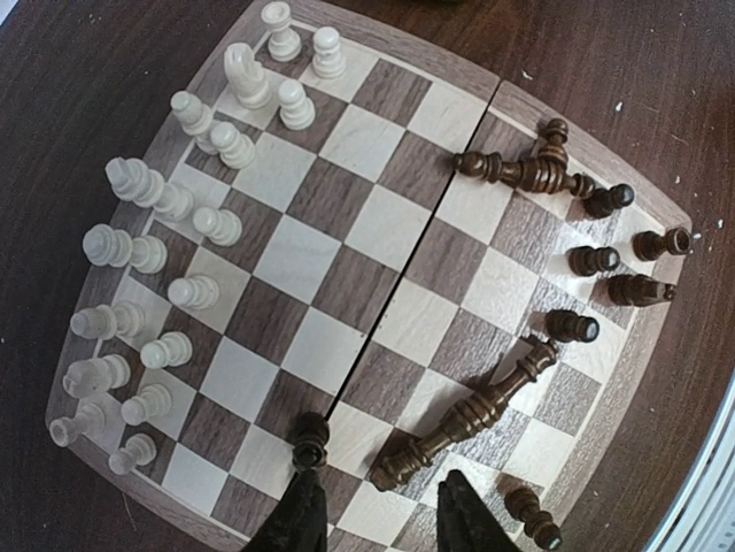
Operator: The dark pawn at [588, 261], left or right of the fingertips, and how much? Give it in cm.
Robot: Close to 9.4 centimeters right.
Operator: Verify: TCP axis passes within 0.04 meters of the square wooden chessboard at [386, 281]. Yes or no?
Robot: yes
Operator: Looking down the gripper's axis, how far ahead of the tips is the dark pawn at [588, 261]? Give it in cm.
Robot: Roughly 8.8 centimeters ahead of the tips.
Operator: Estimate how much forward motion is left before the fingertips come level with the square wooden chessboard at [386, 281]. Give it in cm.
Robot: Estimated 9.1 centimeters.
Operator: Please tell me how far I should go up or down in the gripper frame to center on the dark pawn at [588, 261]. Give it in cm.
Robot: It's 3.1 centimeters up.
